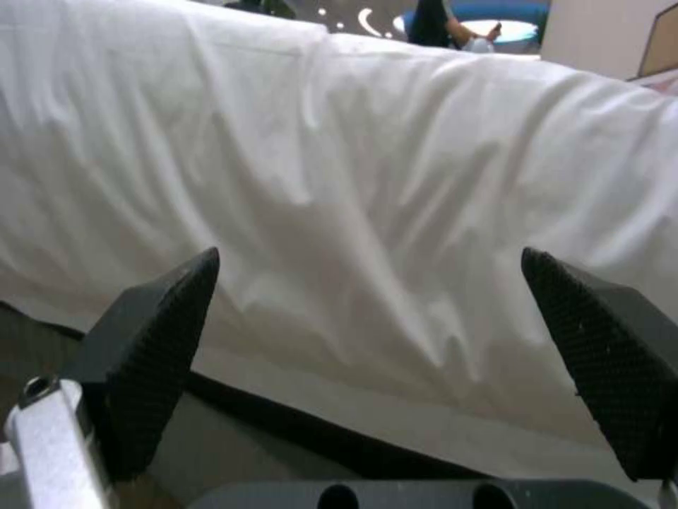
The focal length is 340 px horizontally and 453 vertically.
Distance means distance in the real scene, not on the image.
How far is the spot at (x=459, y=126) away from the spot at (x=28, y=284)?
0.413 m.
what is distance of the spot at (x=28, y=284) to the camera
0.335 m.
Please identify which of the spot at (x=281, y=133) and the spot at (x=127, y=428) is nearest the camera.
The spot at (x=127, y=428).
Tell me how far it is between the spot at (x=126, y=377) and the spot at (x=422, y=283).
0.208 m.
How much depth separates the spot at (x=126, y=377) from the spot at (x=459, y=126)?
0.176 m.
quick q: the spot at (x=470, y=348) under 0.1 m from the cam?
No.
